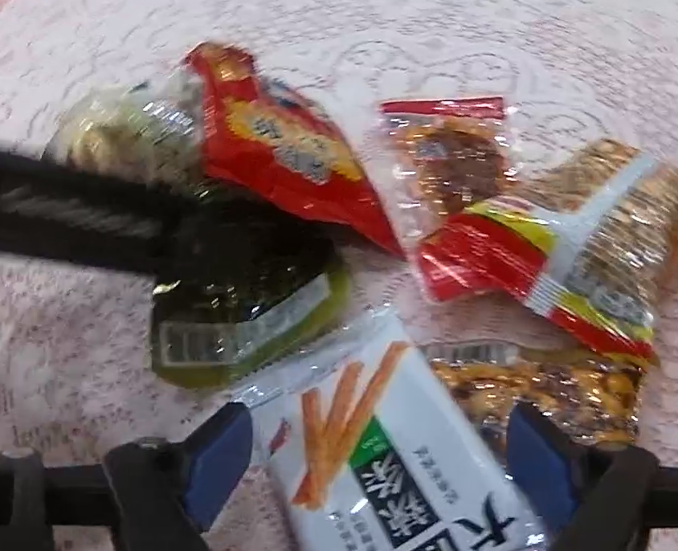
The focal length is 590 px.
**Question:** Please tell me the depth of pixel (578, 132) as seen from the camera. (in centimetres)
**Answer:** About 28.5cm

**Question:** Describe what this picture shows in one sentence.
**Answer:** Several packaged snacks lie on a pale, lace-patterned cloth, with dark gripper parts reaching in from the edges.

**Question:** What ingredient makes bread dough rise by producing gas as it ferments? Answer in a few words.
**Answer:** Yeast

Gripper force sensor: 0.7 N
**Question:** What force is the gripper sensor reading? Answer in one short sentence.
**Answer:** The gripper force sensor reads 0.7 N.

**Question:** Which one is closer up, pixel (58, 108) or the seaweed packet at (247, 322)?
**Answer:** The seaweed packet at (247, 322)

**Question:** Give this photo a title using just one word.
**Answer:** Snacks

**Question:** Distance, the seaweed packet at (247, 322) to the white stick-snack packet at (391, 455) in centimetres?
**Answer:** About 7.5cm

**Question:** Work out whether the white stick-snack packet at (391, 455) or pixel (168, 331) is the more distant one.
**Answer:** Pixel (168, 331)

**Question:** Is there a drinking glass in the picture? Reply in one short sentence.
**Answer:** No, there is no drinking glass in the picture.

